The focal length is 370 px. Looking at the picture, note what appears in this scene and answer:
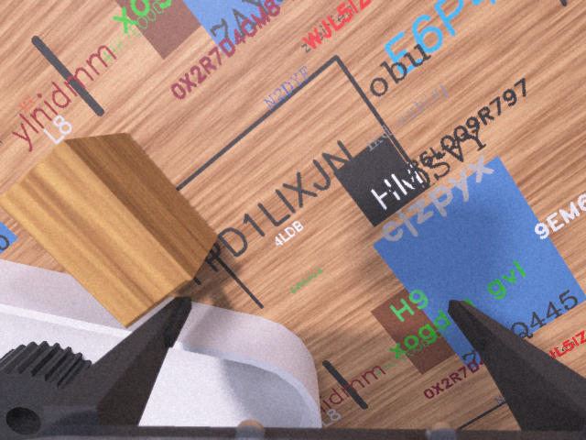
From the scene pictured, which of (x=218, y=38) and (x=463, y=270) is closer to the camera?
(x=218, y=38)

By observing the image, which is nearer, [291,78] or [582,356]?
[291,78]

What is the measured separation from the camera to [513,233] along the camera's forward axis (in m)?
0.149

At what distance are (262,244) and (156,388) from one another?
0.272 feet

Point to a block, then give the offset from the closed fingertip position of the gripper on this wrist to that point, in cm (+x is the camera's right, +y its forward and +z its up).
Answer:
[112,223], offset (-6.0, -2.6, 2.8)

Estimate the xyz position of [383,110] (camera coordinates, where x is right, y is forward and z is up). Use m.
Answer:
(0.033, 0.136, 0.040)

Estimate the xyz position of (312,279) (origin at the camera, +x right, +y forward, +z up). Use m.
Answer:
(0.008, 0.155, -0.025)

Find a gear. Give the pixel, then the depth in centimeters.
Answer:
(33, 385), 14.3 centimeters

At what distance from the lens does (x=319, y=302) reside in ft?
0.517

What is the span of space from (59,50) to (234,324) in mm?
119

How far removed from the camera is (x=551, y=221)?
5.83 inches

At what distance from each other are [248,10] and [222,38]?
13 mm

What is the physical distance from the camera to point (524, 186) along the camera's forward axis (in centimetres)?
14.4

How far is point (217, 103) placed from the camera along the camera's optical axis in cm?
13.5

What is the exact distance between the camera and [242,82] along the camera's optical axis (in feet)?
0.436

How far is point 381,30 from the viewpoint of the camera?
5.06 inches

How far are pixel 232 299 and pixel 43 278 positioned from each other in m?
0.074

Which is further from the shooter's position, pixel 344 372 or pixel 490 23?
pixel 344 372

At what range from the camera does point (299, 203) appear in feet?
0.477
